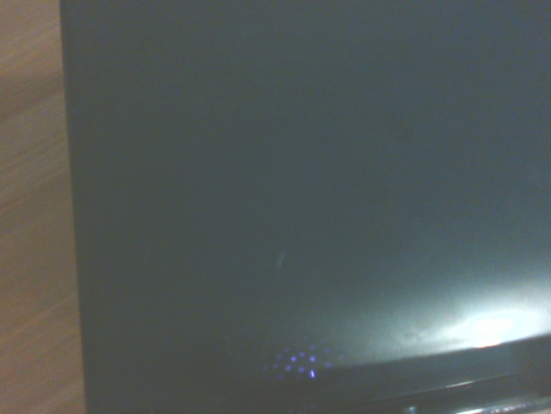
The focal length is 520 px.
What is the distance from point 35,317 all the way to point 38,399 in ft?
0.13

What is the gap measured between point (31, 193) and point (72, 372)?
0.10 meters

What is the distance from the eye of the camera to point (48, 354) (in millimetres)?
269

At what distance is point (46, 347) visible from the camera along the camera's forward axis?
0.27m

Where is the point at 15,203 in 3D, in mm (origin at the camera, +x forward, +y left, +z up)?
(287, 141, 5)

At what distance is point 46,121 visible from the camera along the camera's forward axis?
30.1 cm

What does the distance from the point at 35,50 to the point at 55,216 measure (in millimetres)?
104

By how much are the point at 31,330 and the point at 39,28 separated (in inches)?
7.00

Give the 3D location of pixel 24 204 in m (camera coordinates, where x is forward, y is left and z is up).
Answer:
(0.287, 0.136, 0.005)

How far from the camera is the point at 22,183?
0.952ft

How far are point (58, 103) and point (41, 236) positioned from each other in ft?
0.26

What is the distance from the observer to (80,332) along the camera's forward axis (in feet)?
0.90

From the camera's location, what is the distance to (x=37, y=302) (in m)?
0.28

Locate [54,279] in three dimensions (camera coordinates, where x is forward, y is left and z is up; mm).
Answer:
(279, 116, -35)

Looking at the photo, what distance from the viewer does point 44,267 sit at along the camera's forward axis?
27.9 centimetres

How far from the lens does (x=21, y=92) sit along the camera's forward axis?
304 mm

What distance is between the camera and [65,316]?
27.4cm

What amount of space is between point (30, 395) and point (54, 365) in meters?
0.02
